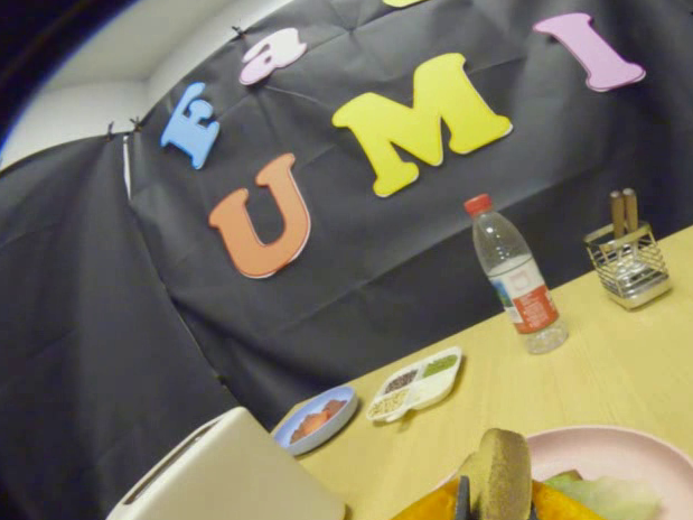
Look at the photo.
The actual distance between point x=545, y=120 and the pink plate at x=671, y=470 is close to 0.815m.
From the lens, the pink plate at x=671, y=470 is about 0.101m away.
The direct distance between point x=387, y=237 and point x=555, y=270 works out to 0.402m.
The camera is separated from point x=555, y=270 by 0.706m.
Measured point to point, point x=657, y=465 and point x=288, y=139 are 1.042m apart.
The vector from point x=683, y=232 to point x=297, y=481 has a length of 0.760m.
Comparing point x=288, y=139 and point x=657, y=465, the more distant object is point x=288, y=139.
